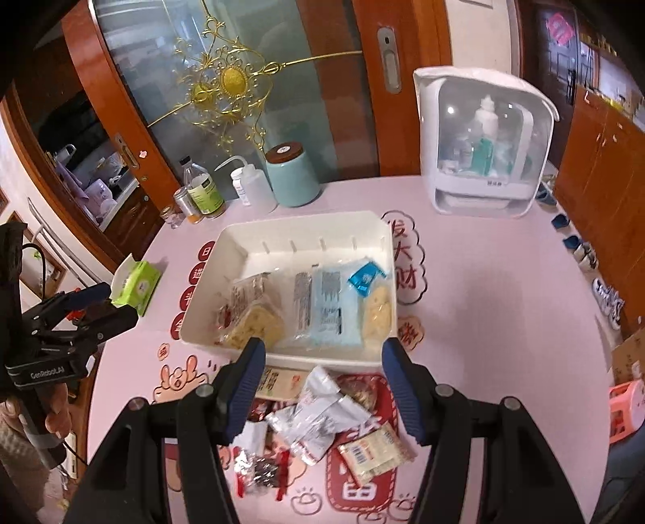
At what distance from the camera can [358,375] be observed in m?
0.318

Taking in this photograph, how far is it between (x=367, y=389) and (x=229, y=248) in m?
0.356

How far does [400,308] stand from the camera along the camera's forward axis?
0.370 metres

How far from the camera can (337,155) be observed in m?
0.588

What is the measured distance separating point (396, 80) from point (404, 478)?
700 mm

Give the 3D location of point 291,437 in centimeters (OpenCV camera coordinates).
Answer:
(-4.0, 20.1, 26.1)

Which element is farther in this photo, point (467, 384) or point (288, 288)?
point (288, 288)

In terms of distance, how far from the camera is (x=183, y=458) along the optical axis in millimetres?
46

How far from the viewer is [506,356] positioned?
0.280 meters

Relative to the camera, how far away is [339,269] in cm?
40.3

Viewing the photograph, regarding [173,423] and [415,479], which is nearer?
[173,423]

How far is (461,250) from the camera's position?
0.404 m

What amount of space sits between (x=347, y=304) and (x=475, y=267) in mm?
241

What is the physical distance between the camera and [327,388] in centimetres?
27.7

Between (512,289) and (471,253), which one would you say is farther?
(471,253)

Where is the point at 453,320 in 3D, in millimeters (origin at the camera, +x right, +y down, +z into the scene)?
(200, 65, 338)

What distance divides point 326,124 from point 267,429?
63.7 centimetres
